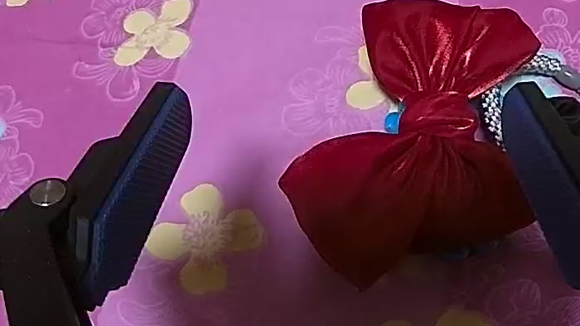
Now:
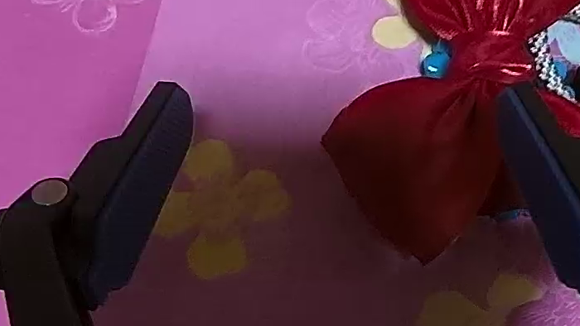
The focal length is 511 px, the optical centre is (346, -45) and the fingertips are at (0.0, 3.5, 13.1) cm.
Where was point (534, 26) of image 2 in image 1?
[477, 83]
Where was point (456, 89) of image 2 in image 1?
[401, 143]
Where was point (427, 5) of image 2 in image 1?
[385, 70]
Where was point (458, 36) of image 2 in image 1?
[408, 96]
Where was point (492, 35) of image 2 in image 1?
[439, 94]
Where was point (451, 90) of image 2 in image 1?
[395, 144]
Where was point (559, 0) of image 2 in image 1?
[507, 58]
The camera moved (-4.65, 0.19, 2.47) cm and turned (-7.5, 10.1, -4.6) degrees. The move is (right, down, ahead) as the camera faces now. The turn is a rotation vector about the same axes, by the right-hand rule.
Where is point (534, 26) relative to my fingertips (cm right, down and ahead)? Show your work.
In image 1: (477, 83)
Lens distortion: small
With the camera's turn undone = (477, 83) rotated by (7.5, -10.1, 4.6) degrees = (375, 17)
Disparity in x = 375 − 534 = -159 px
Pixels from centre = 375 − 346 = 29 px
Depth = (focal length × move right − pixels from centre × move ahead) / disparity = (511 × (-4.65) − 29 × 2.47) / (-159) = (-2376.15 − 71.63) / (-159) = -2447.78 / (-159) = 15.4 cm
Right of the camera ≈ 6.0 cm
Down from the camera ≈ 2.2 cm
Offset = (right, down, depth) − fingertips = (6.0, 2.2, 15.4) − (0.0, 3.5, 13.1) = (6.0, -1.3, 2.3) cm
Would closing now pinch that exact spot? no
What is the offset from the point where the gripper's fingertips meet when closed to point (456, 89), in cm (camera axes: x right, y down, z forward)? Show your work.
In image 1: (401, 143)
Lens distortion: small
With the camera's turn undone = (401, 143) rotated by (7.5, -10.1, 4.6) degrees = (298, 70)
Disparity in x = 298 − 456 = -158 px
Pixels from centre = 298 − 346 = -48 px
Depth = (focal length × move right − pixels from centre × move ahead) / disparity = (511 × (-4.65) − (-48) × 2.47) / (-158) = (-2376.15 − (-118.56)) / (-158) = -2257.59 / (-158) = 14.3 cm
Right of the camera ≈ 3.2 cm
Down from the camera ≈ 3.9 cm
Offset = (right, down, depth) − fingertips = (3.2, 3.9, 14.3) − (0.0, 3.5, 13.1) = (3.2, 0.4, 1.2) cm
Would closing now pinch that exact spot? maybe
